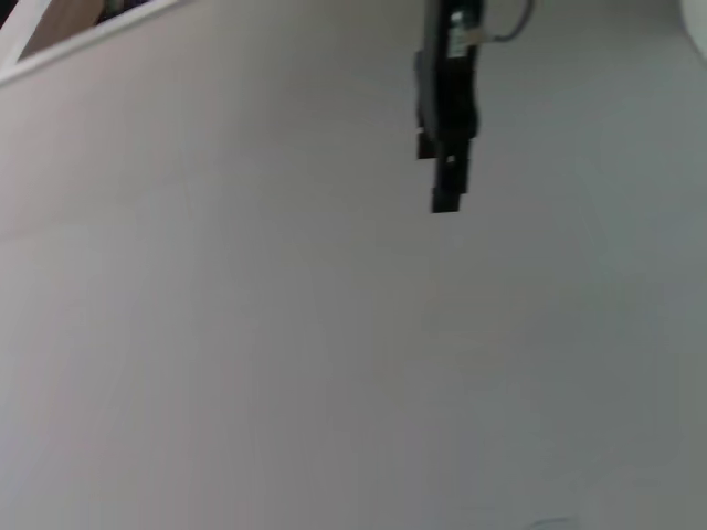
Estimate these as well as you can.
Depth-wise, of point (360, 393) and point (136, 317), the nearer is point (360, 393).
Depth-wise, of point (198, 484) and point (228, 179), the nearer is point (198, 484).
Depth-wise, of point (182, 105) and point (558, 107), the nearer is point (558, 107).
